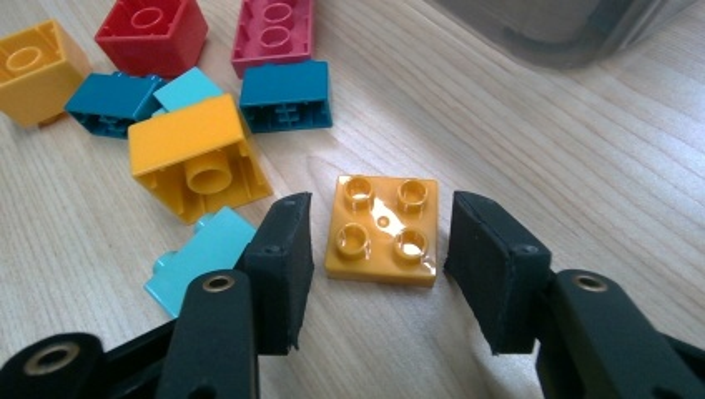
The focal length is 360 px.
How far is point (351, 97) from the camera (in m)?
0.145
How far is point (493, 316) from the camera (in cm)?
7.1
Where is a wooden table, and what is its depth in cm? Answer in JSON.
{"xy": [582, 157], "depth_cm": 12.3}
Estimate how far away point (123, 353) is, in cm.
5.8
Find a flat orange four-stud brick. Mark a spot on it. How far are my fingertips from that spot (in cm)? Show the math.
Where the fingertips would meet: pixel (379, 220), depth ≈ 11.2 cm
Flat orange four-stud brick: pixel (383, 230), depth ≈ 10.4 cm
Ahead = object depth − fingertip depth = 10.4 − 11.2 = -0.8 cm
Right of the fingertips ≈ 0.0 cm
Down from the fingertips ≈ 0.2 cm
Total distance = √(ahead² + right² + down²) = √((-0.8)² + 0.0² + 0.2²) = 0.8 cm
